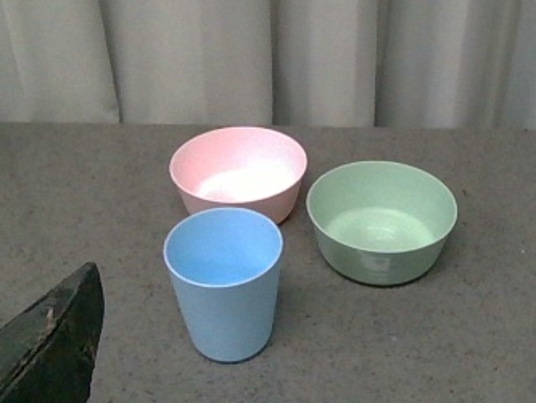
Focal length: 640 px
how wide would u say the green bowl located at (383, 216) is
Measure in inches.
4.5in
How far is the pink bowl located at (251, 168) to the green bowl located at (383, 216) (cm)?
13.7cm
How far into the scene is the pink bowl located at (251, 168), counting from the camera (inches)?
24.3in
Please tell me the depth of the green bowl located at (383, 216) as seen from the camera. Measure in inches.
22.1in
